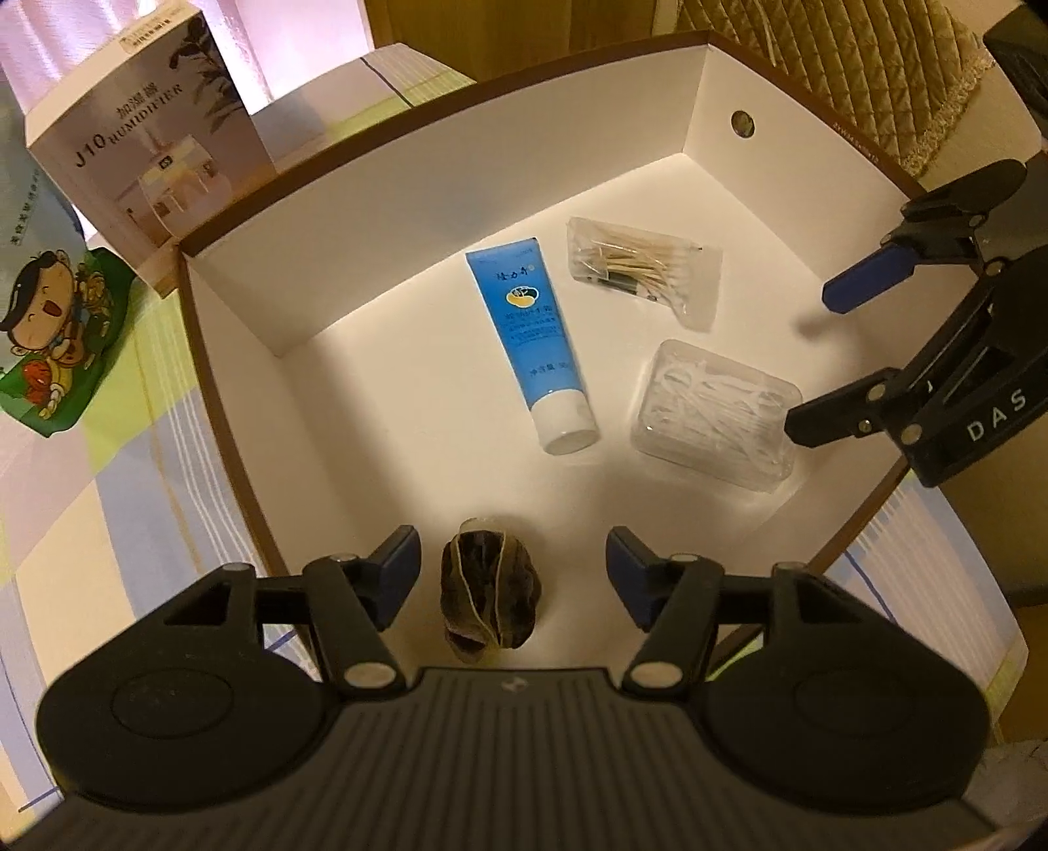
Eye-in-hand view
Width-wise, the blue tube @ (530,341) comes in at 3 centimeters.
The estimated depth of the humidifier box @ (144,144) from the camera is 20 centimeters.
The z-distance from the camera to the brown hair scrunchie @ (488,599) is 17 centimeters.
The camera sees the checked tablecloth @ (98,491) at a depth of 25 centimeters.
